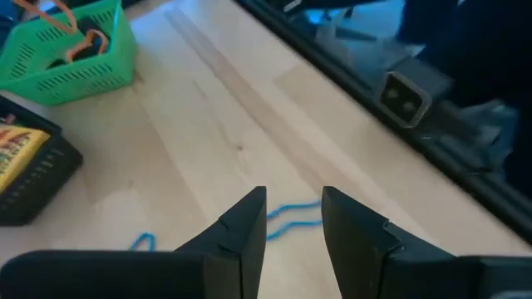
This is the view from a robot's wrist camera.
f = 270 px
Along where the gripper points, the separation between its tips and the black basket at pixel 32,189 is 5.3 inches.
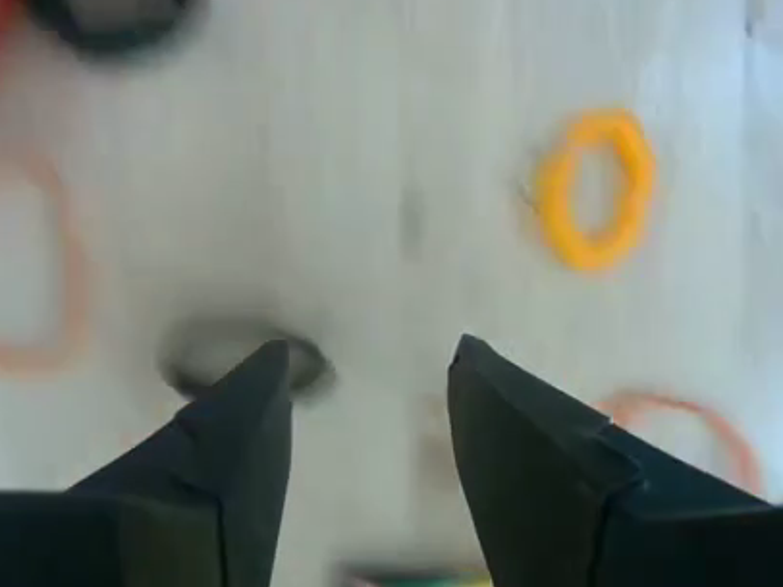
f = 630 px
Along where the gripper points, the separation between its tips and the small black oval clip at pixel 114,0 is 4.1 inches.
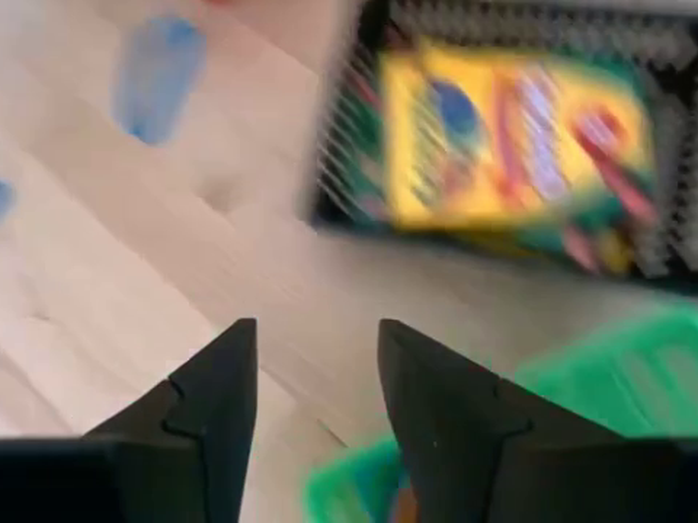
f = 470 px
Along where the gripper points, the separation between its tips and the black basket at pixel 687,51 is 4.2 inches.
